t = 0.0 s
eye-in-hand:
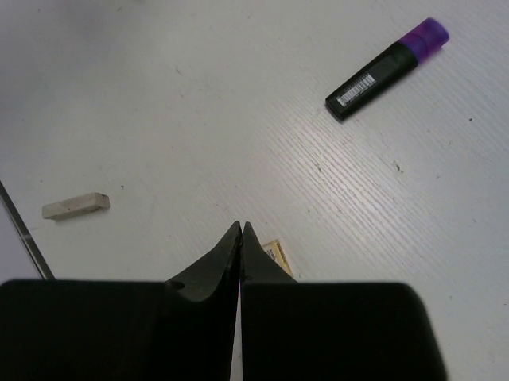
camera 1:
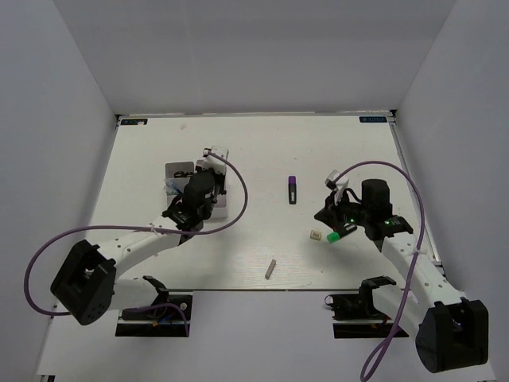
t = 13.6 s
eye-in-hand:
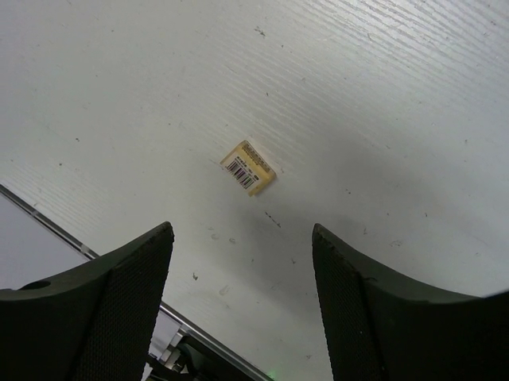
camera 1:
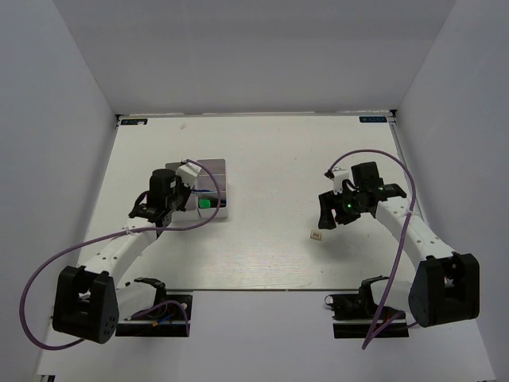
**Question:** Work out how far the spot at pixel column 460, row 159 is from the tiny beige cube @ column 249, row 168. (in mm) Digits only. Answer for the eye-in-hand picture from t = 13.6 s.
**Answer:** 128

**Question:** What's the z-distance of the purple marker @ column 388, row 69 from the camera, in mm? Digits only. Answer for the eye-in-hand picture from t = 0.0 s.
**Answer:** 246

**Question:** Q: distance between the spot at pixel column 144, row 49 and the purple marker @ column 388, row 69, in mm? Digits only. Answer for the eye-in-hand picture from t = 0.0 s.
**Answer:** 228

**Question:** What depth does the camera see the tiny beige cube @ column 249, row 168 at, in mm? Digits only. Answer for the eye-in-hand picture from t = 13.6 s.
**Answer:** 209

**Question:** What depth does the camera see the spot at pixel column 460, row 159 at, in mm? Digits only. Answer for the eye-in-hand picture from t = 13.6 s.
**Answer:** 180

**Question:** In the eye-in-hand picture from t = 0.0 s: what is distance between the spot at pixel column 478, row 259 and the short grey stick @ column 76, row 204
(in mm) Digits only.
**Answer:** 325

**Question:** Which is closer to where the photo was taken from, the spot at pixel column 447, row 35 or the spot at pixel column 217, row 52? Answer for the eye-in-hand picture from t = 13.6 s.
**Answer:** spot at pixel column 447, row 35

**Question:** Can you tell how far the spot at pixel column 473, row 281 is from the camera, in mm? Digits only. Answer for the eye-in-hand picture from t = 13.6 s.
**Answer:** 203

